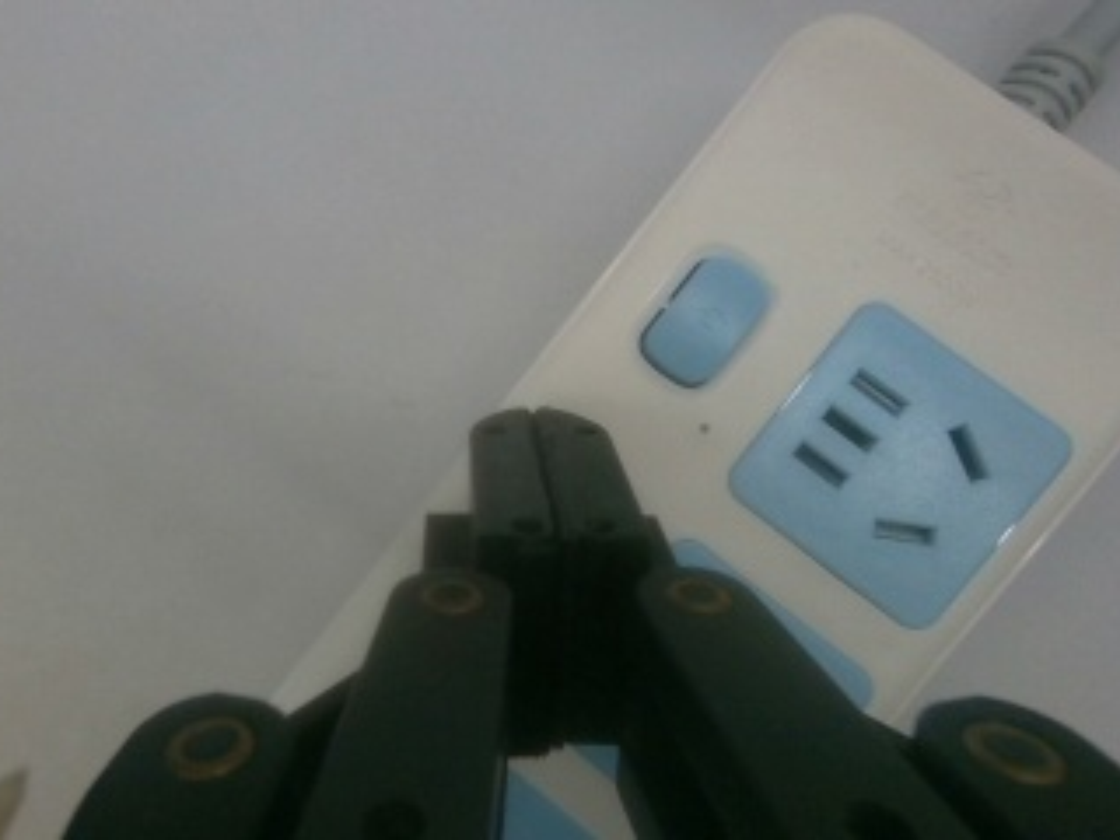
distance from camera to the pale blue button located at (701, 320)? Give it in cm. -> 10.9 centimeters, roughly.
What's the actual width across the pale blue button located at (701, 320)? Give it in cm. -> The pale blue button located at (701, 320): about 1.2 centimeters.
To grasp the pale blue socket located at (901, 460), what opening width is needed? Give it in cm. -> Probably around 3.3 centimeters.
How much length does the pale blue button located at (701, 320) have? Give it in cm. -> 1.9 centimeters end to end.
